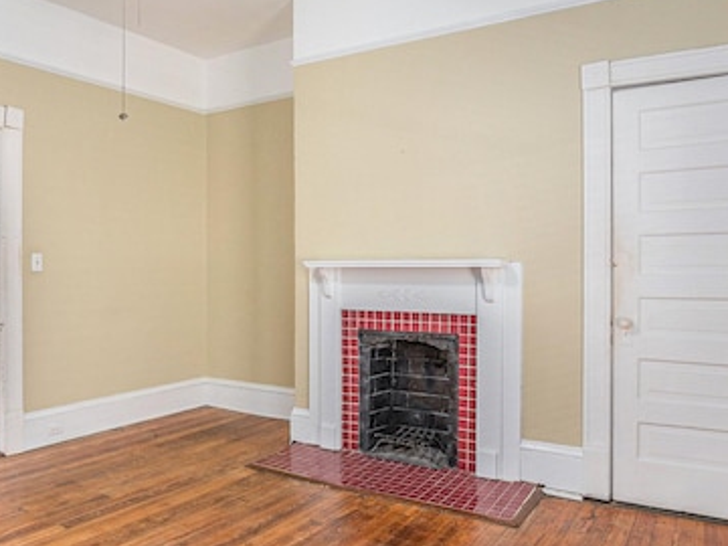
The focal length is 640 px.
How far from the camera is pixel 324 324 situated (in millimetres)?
4336

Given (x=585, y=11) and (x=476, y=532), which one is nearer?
(x=476, y=532)

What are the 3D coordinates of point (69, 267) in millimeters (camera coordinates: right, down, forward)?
(-2138, -37, 4403)

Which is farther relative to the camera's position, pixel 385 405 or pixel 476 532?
pixel 385 405

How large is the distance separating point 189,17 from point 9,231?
2.01m

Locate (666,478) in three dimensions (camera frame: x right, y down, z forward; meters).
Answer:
(1.49, 1.03, 3.45)

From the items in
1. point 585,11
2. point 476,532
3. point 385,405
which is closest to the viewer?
point 476,532

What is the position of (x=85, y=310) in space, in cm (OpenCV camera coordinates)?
(-207, 28, 451)

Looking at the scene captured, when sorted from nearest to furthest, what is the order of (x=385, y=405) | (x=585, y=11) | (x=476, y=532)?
(x=476, y=532), (x=585, y=11), (x=385, y=405)

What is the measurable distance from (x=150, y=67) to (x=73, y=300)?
6.54 ft

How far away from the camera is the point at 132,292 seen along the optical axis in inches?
193

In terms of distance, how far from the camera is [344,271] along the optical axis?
427 centimetres

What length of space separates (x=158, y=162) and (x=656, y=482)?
408 cm

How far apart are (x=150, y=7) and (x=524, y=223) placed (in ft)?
9.64

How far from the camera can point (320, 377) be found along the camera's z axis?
14.2 feet

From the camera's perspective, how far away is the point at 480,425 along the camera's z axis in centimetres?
384

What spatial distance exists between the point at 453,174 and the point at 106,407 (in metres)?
3.02

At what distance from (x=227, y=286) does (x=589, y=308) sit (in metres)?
3.06

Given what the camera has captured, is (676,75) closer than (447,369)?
Yes

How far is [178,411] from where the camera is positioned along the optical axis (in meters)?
5.26

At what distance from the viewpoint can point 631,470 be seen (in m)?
3.52

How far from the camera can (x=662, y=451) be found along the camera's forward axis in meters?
3.47

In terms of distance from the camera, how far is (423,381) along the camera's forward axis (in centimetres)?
423
